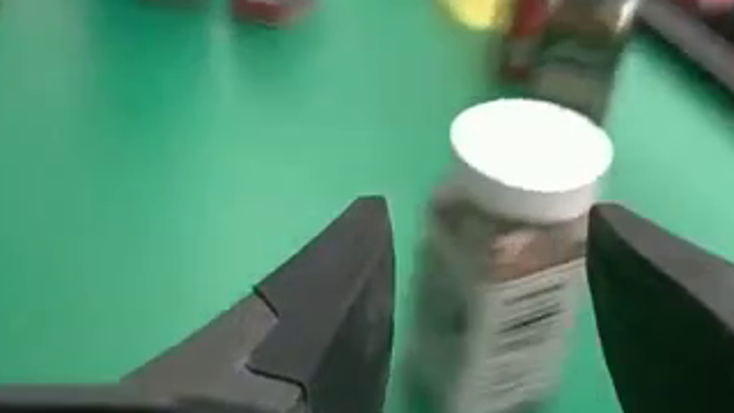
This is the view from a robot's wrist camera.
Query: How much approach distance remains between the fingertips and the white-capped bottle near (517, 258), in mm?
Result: About 86 mm.
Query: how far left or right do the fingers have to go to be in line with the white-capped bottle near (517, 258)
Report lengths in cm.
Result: 1.6 cm right.
